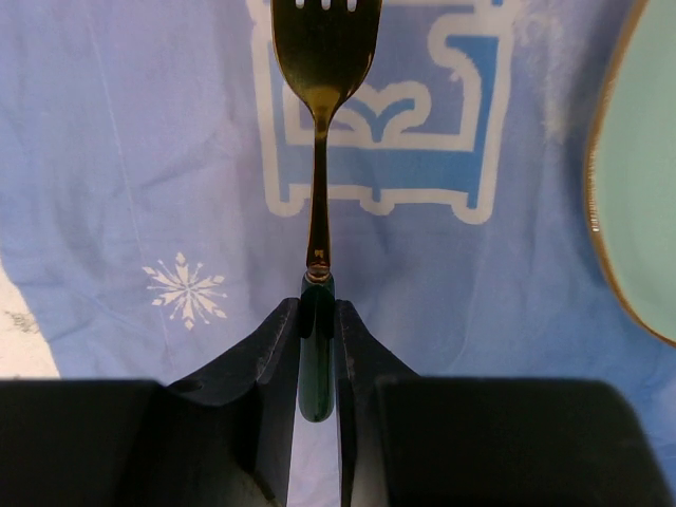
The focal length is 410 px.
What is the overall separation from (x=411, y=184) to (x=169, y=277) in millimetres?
96

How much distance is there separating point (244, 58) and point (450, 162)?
0.236 ft

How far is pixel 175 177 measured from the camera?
13.9 cm

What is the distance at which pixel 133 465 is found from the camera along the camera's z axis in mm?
31

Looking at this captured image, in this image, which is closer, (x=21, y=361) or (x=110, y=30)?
(x=110, y=30)

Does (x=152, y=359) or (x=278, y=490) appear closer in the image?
(x=278, y=490)

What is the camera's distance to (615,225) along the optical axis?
0.133m

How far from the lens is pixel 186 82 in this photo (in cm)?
12.5

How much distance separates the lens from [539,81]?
0.125m

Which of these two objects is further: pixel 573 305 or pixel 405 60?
pixel 573 305

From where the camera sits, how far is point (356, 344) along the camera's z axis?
9.8 cm

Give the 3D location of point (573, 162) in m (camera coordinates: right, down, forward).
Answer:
(0.079, -0.033, 0.136)

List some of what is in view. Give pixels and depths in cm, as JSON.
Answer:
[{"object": "round pale green plate", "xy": [644, 180], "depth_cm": 13.7}, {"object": "blue printed cloth placemat", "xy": [136, 158], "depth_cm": 13.6}, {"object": "gold metal fork", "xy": [318, 147], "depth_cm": 11.4}]

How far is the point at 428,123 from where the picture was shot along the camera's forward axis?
13.0 cm

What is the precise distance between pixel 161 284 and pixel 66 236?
37mm

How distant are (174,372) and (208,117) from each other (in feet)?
0.360

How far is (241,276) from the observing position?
0.512 feet

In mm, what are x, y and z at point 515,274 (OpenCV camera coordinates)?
(69, 5, 155)
